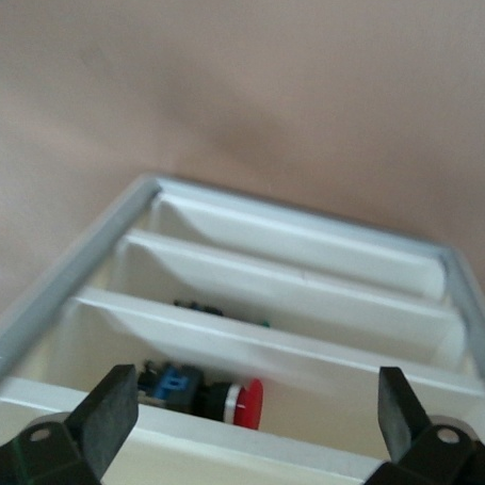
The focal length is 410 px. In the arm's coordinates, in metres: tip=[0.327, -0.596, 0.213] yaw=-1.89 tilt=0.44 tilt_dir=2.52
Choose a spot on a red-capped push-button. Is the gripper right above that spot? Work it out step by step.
Red-capped push-button: at (219, 397)
Going straight down, the gripper lands at: (306, 181)
Error right in the image ~ -0.037 m
Error up in the image ~ -0.071 m
Image right, in the arm's axes = (cos(yaw), sin(yaw)) = (cos(-1.89), sin(-1.89)) = (-0.314, -0.949)
Image up, in the arm's axes = (-sin(yaw), cos(yaw)) = (0.949, -0.314)
Move = error right * image right + error up * image up = -0.037 * (-0.314, -0.949) + (-0.071) * (0.949, -0.314) = (-0.056, 0.057) m
Target = tip + move = (0.327, -0.596) + (-0.056, 0.057) = (0.271, -0.539) m
Distance to move = sqrt((-0.056)**2 + 0.057**2) = 0.080 m
Lined up (within 0.02 m)? 0.080 >= 0.02, so no
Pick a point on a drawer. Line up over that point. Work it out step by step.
Drawer: at (291, 213)
Going straight down, the gripper lands at: (306, 181)
Error right in the image ~ -0.011 m
Error up in the image ~ -0.025 m
Image right, in the arm's axes = (cos(yaw), sin(yaw)) = (cos(-1.89), sin(-1.89)) = (-0.314, -0.949)
Image up, in the arm's axes = (-sin(yaw), cos(yaw)) = (0.949, -0.314)
Move = error right * image right + error up * image up = -0.011 * (-0.314, -0.949) + (-0.025) * (0.949, -0.314) = (-0.020, 0.018) m
Target = tip + move = (0.327, -0.596) + (-0.020, 0.018) = (0.307, -0.578) m
Distance to move = sqrt((-0.020)**2 + 0.018**2) = 0.027 m
Lined up to begin with (within 0.02 m)? 0.027 >= 0.02, so no
